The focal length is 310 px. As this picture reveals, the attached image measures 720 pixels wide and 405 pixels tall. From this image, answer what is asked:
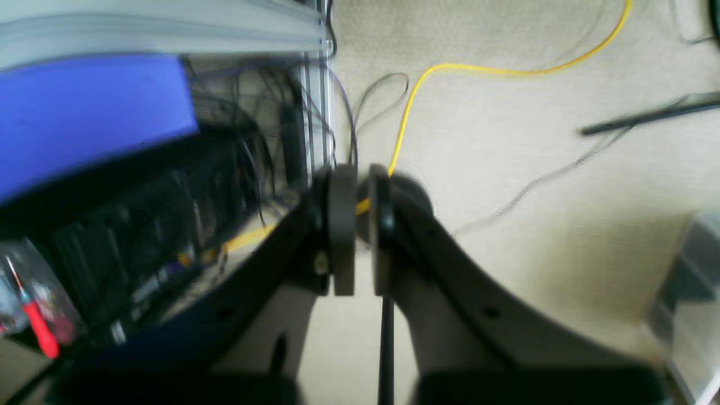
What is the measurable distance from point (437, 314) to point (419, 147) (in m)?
0.667

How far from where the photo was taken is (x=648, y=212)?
0.726 metres

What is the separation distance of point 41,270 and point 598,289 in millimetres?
1127

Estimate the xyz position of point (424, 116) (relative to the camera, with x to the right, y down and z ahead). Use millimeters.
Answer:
(139, -190, 677)

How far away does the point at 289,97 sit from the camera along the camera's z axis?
685 mm

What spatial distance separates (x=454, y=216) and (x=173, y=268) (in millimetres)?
613

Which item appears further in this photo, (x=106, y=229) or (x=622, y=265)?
(x=622, y=265)

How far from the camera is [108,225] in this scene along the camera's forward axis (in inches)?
15.03

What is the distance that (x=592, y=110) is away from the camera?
641 millimetres

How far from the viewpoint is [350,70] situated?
649 millimetres

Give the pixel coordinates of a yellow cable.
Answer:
(422, 78)

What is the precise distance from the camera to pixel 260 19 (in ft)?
1.008

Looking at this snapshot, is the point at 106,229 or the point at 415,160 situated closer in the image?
the point at 106,229

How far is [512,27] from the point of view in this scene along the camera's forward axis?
59.0 cm

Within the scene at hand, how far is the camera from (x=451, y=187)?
0.741m

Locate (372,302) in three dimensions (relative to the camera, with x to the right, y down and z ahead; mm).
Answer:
(33, 296, 920)

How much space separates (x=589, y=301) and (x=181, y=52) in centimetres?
105.7

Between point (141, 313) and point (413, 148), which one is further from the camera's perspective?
point (413, 148)
